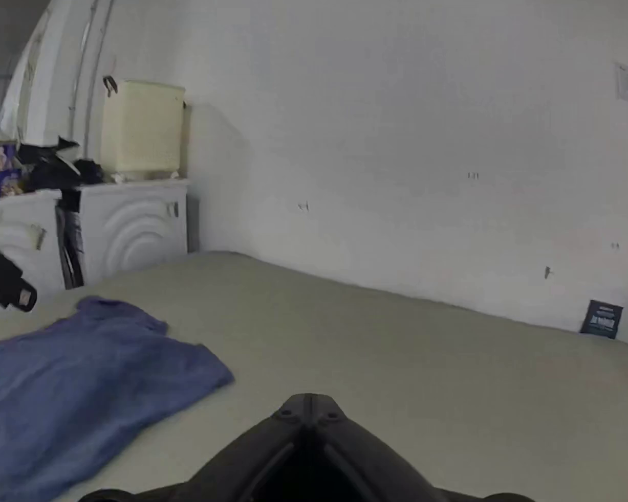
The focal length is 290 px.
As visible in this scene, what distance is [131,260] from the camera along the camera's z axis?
3.529 ft

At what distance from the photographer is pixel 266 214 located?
4.220 ft

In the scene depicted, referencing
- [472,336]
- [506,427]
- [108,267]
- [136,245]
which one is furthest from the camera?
[136,245]

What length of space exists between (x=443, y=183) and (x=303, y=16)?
3.137 ft

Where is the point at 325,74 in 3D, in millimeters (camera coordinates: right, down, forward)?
(47, -722, 1052)

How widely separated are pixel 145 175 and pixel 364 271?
3.604ft

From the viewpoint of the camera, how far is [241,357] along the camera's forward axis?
56.3 cm

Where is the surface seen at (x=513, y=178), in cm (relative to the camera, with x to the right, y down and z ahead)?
(67.3, -25.7, 82.3)

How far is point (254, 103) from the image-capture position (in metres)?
1.22

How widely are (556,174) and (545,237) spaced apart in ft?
0.74

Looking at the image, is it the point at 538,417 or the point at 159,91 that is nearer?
the point at 538,417

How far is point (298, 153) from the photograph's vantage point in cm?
116.6

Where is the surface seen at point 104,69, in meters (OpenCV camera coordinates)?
(-1.378, -1.233, 1.354)

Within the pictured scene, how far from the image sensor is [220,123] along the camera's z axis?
1.32m

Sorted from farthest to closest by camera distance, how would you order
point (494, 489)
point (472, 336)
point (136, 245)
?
1. point (136, 245)
2. point (472, 336)
3. point (494, 489)

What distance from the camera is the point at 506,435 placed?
35.6 cm

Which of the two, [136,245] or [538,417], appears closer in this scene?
[538,417]

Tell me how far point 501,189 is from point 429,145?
292 millimetres

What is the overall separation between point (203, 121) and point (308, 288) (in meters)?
1.06

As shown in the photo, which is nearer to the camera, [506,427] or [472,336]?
[506,427]

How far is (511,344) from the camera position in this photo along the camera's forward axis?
674 millimetres

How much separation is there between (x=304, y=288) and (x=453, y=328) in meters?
0.50

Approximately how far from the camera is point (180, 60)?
1385mm
